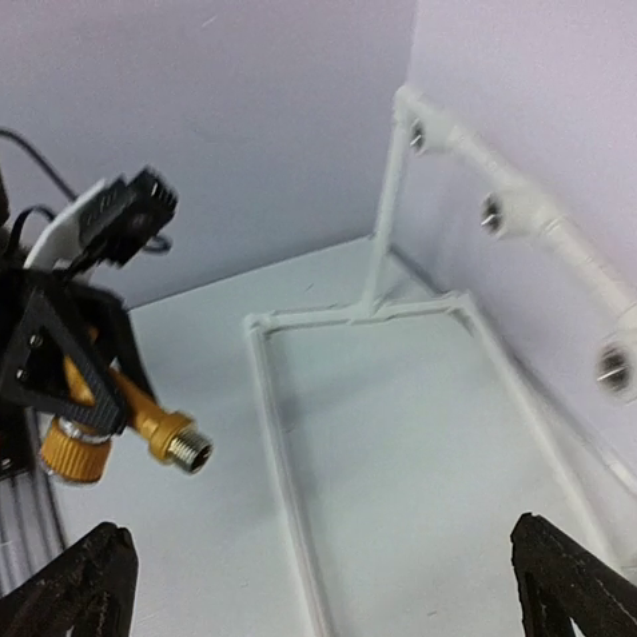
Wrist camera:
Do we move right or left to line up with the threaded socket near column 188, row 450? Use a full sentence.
Aligning the TCP with the threaded socket near column 188, row 450 requires a shift to the left.

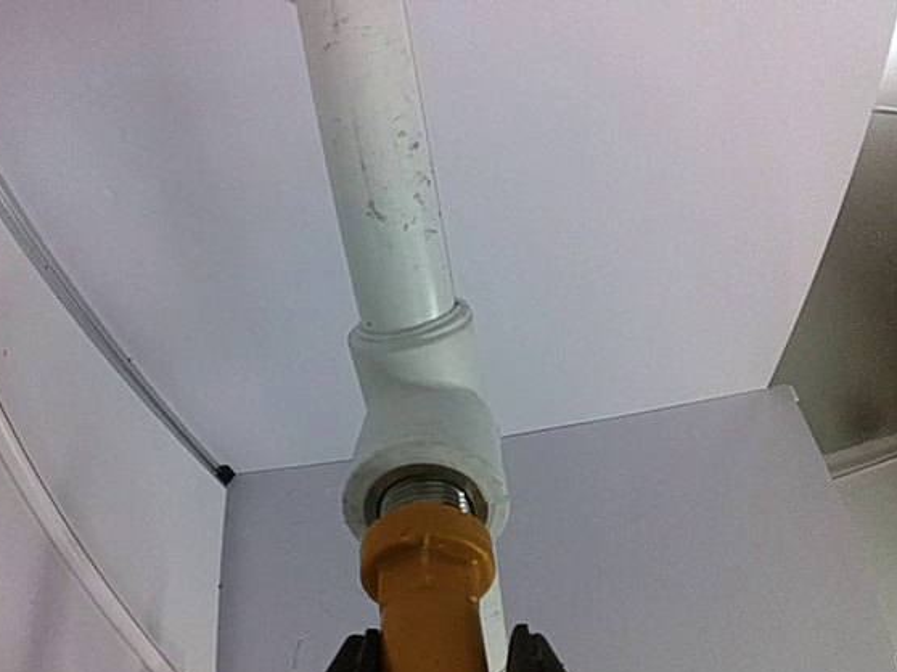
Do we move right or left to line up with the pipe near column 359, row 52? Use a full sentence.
Aligning the TCP with the pipe near column 359, row 52 requires a shift to the left.

